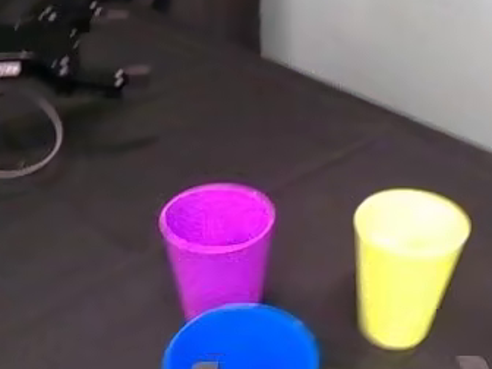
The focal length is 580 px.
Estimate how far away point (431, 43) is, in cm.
89.0
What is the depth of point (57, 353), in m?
0.34
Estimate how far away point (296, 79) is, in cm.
71.0
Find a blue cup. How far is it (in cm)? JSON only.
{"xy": [264, 349], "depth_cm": 27.6}
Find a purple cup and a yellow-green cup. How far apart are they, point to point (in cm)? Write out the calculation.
Purple cup: at (215, 227), depth ≈ 36.1 cm
Yellow-green cup: at (410, 232), depth ≈ 36.4 cm
Offset in the image plane ≈ 12.2 cm
Depth offset = 36.4 - 36.1 = 0.3 cm
Total distance = sqrt(offset in the image plane^2 + depth offset^2) = sqrt(12.2^2 + 0.3^2) = 12.2 cm
